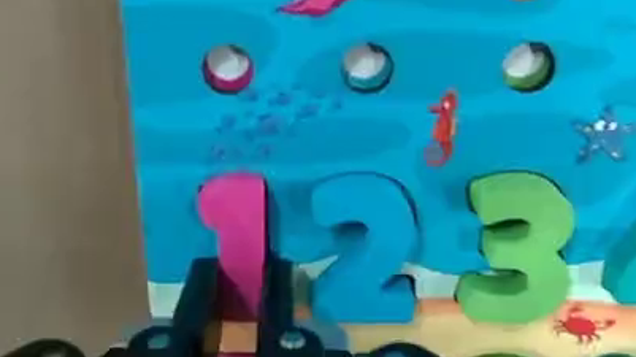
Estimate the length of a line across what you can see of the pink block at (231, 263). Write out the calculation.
True span ≈ 3.5 cm
Endpoints: (231, 173), (231, 318)
Apparent span = 318 − 173 = 145 px
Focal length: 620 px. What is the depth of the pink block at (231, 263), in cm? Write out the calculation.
Distance from the camera = focal length × true span ÷ apparent span = 620 × 3.5 ÷ 145 = 15.0 cm
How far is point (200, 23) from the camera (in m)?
0.14
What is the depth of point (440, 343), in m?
0.16
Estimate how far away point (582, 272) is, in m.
0.15
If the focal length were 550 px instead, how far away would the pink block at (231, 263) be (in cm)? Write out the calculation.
Distance from the camera = focal length × true span ÷ apparent span = 550 × 3.5 ÷ 145 = 13.3 cm
